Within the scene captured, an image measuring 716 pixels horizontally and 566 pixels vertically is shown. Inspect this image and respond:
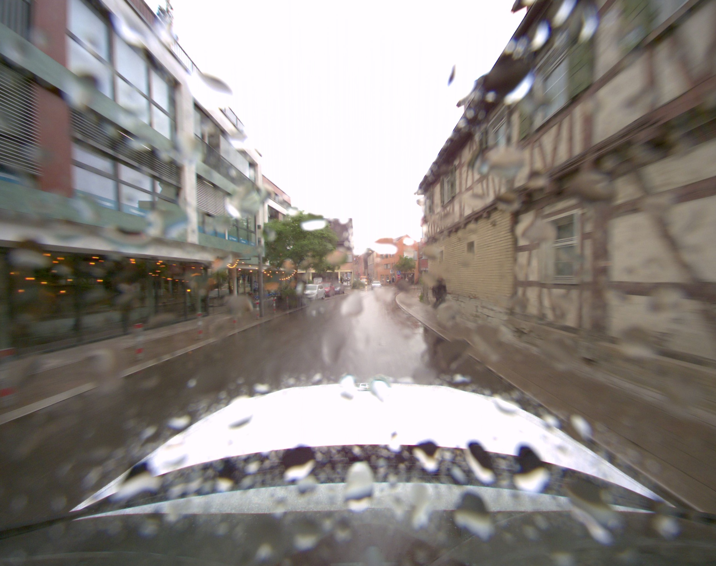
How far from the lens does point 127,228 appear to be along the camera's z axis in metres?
7.34

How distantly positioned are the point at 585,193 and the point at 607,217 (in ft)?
2.14

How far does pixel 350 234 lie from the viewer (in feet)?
177

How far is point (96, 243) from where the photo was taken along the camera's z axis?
6746mm

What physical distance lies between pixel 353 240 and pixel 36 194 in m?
47.8

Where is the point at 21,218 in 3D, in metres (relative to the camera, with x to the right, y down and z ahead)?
(-6.75, -1.23, 5.29)

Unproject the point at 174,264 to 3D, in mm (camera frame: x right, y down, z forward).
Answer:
(-9268, -839, 13148)

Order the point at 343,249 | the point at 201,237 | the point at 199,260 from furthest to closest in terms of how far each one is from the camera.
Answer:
the point at 343,249 > the point at 199,260 > the point at 201,237

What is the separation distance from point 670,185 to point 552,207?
215 cm

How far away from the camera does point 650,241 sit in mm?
3538

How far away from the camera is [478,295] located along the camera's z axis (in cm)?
878

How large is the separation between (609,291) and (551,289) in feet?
4.31

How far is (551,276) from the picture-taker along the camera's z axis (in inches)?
223

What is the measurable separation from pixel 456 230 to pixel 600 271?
6.67 metres

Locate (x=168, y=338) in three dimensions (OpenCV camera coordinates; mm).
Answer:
(-4482, 1312, 6188)

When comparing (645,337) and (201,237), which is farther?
(201,237)

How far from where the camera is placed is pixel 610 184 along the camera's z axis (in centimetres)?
417

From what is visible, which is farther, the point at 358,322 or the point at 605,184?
the point at 358,322

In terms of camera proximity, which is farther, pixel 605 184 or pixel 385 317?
pixel 385 317

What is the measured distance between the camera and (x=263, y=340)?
39.9 ft

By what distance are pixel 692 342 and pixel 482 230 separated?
5807 mm

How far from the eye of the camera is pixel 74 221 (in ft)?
19.7

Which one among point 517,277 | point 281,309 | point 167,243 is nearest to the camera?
point 517,277
